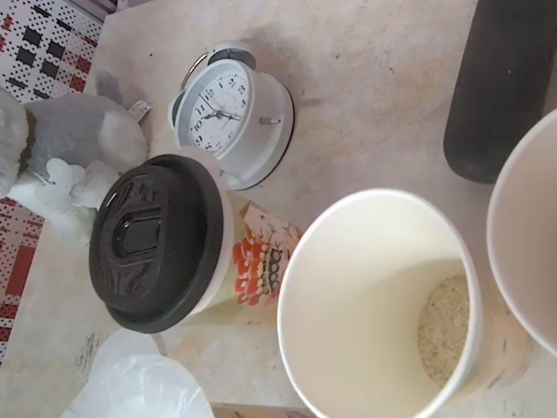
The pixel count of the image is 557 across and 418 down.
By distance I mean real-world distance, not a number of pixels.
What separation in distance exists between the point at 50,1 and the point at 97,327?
0.477 meters

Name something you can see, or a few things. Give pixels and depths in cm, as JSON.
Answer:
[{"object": "open cup", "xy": [372, 316], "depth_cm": 25.7}, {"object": "black lid", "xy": [153, 240], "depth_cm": 26.9}]

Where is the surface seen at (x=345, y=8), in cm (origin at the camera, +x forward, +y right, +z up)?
(48.4, 7.1, 18.7)

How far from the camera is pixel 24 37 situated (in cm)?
77.2

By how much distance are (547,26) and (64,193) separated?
1.610 ft

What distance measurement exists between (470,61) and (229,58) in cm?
26.0

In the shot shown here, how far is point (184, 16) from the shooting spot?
669 millimetres

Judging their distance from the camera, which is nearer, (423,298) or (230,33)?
(423,298)

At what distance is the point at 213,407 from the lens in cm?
26.5

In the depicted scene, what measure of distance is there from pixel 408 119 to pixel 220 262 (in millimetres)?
222

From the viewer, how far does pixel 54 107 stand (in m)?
0.579

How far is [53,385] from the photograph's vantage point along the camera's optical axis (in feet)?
2.054

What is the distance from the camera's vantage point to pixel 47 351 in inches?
25.78

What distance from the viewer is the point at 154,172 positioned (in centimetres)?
27.8

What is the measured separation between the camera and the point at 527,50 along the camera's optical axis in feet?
1.029

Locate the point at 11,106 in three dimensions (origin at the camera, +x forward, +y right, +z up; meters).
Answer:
(0.530, -0.256, 0.094)

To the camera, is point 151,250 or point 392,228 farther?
point 151,250

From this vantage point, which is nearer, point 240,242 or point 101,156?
point 240,242
